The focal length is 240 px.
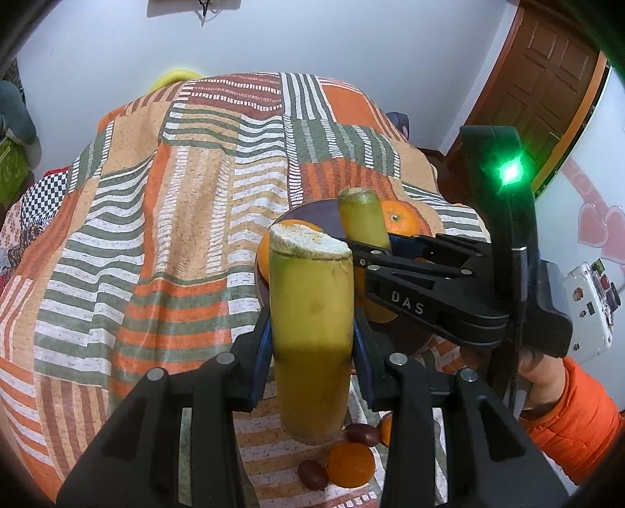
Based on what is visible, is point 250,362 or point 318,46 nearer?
point 250,362

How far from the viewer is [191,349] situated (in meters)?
0.169

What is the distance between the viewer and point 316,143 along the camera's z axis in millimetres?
358

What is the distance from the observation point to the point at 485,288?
9.6cm

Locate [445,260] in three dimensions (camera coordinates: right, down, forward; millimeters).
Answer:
(105, 7, 171)

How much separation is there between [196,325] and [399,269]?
0.543 ft

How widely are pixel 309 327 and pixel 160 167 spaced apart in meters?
0.272

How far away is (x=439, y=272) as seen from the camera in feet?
0.399

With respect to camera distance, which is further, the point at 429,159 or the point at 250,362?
the point at 429,159

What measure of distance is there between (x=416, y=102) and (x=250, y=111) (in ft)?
5.117

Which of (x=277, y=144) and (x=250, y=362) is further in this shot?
(x=277, y=144)

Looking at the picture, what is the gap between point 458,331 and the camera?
8.7cm

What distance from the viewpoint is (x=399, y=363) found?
73 millimetres

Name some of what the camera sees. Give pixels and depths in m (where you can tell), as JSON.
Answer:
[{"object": "patchwork cloth", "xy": [188, 203], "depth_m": 0.227}, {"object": "wooden door", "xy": [547, 77]}]

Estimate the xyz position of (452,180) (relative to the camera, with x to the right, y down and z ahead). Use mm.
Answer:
(1209, -621, 1781)

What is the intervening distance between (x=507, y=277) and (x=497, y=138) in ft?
0.196

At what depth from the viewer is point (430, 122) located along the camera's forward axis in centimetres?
158.2

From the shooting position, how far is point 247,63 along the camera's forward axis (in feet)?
2.759
